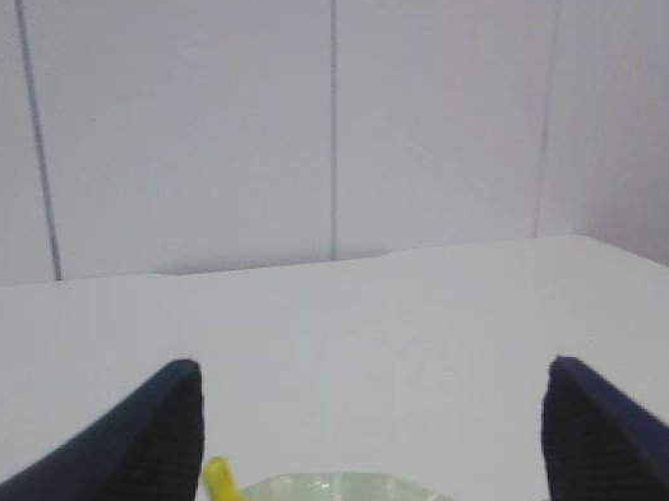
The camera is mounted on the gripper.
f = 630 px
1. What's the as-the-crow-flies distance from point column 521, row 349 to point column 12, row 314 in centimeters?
I'd say 61cm.
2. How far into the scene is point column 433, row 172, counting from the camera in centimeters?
105cm or so.
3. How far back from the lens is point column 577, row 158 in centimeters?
114cm.
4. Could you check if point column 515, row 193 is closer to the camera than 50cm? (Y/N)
N
